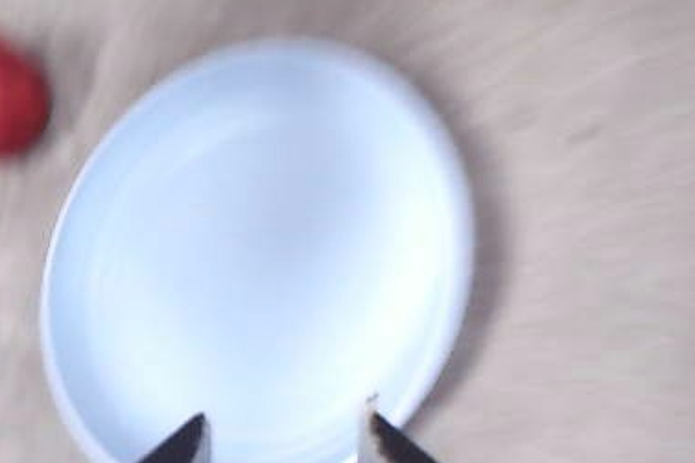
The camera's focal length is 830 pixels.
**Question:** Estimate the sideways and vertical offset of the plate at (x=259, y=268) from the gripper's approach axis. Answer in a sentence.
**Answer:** The gripper should go 14 mm to the left and 58 mm down.

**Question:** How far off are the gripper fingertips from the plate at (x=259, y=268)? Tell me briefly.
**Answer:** 234 mm from the fingertips.

